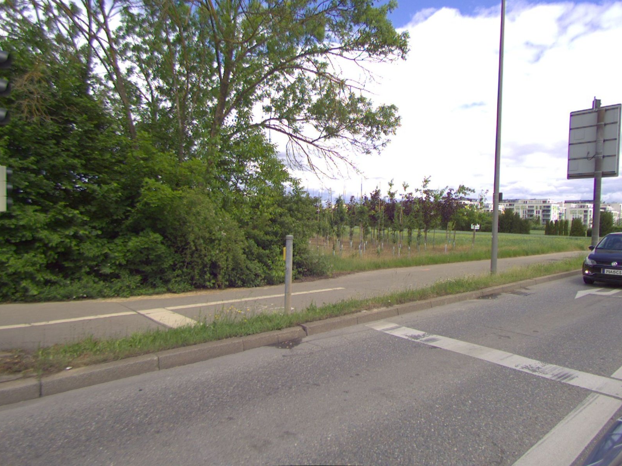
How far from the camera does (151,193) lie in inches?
346

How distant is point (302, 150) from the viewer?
17.7m

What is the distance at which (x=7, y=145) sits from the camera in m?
8.35

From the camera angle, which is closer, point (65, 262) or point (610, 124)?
point (65, 262)

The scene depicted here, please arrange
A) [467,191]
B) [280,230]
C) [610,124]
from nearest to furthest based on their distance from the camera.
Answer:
[280,230] → [610,124] → [467,191]

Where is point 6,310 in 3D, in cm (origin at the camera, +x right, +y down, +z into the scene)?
(-533, 131, 690)

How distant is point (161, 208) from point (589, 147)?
69.0ft

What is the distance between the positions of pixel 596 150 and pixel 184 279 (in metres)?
20.9

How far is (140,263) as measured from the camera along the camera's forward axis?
973 centimetres

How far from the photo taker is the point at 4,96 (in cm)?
387

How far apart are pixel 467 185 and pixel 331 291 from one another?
85.7 feet

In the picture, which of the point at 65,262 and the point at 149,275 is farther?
the point at 149,275

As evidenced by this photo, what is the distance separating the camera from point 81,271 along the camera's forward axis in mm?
8667

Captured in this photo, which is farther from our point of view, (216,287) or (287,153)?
(287,153)

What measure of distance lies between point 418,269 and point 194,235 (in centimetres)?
1067

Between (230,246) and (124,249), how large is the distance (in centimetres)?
248

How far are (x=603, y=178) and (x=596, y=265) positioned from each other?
11.7 meters

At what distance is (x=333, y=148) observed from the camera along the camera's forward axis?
14878 mm

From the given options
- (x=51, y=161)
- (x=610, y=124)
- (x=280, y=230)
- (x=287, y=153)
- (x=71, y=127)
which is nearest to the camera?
(x=51, y=161)

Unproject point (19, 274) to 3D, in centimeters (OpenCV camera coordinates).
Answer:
(-578, 80, 781)

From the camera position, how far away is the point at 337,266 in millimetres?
15634

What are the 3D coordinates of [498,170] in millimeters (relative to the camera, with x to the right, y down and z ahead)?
(5835, -1864, 11859)

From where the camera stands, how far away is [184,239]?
998 centimetres
